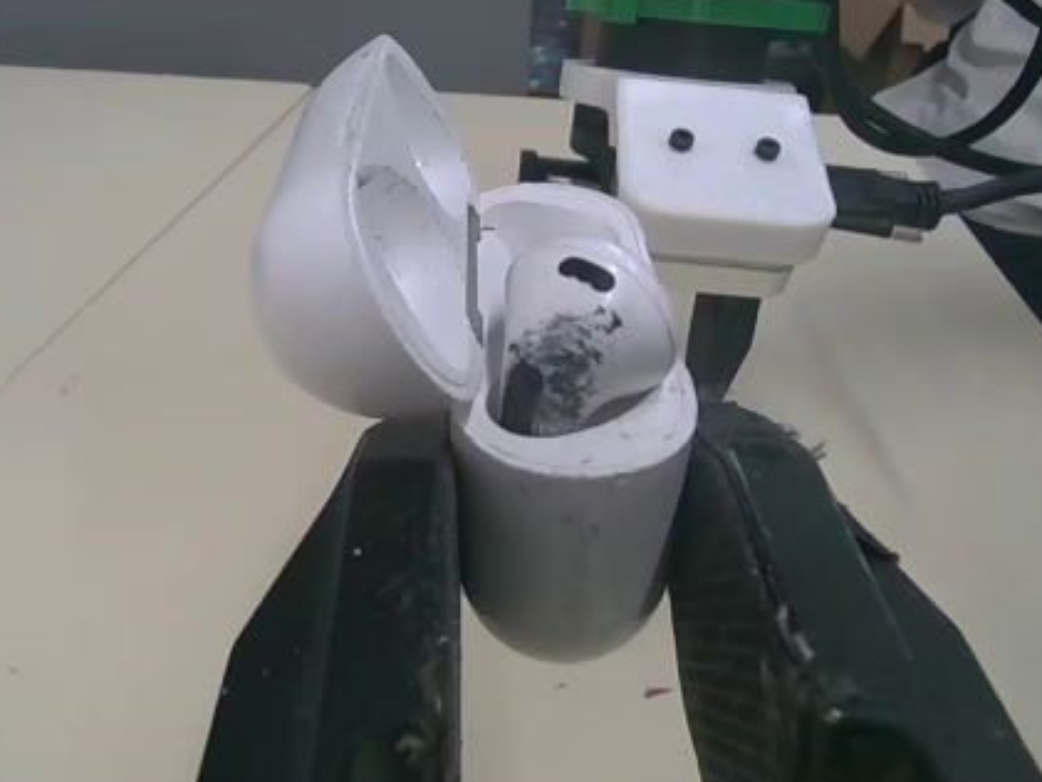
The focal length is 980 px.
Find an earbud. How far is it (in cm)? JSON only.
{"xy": [587, 320], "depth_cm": 7.7}
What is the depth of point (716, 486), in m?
0.07
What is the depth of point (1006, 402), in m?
0.35
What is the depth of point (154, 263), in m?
0.42
